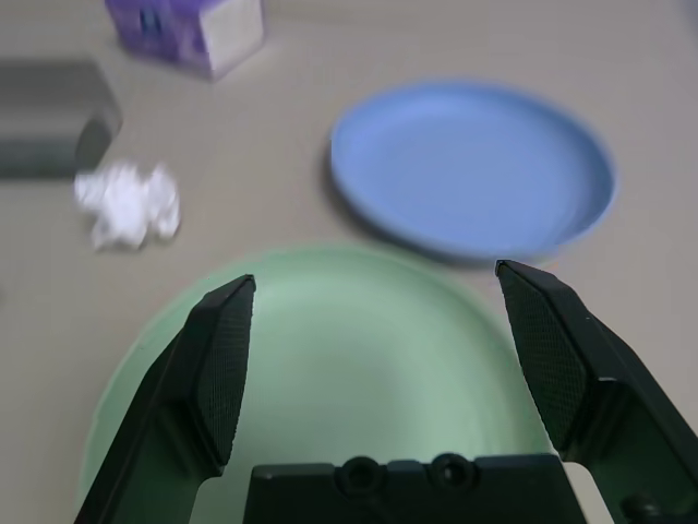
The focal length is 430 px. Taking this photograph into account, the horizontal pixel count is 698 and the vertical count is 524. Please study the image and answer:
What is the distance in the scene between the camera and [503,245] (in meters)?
0.263

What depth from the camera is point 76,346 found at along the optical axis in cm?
22.7

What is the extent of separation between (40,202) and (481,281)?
1.006ft

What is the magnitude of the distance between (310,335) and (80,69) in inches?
11.39

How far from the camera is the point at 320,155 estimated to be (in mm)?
334

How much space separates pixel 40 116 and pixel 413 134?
31.8cm

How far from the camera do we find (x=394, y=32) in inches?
18.98

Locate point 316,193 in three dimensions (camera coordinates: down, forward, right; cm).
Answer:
(-4.9, 30.5, -1.9)

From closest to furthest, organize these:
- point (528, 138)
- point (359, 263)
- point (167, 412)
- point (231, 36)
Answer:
1. point (167, 412)
2. point (359, 263)
3. point (528, 138)
4. point (231, 36)

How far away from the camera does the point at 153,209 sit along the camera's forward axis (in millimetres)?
262

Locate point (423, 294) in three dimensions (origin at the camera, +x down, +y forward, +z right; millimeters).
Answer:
(18, 247, 46)

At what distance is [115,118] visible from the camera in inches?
14.19

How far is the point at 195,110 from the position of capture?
38.0 centimetres

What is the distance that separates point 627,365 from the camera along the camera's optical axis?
0.242 ft

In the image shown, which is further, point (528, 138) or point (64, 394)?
point (528, 138)

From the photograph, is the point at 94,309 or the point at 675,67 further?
the point at 675,67

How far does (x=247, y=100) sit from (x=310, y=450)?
0.312 metres

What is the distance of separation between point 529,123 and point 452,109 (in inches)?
2.41

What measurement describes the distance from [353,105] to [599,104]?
219 mm

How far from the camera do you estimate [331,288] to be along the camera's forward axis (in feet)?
0.822

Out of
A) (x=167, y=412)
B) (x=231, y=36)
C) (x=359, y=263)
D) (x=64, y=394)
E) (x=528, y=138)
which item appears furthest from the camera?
(x=231, y=36)

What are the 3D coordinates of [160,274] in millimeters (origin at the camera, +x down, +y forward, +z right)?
(7, 259, -111)

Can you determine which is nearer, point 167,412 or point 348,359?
point 167,412
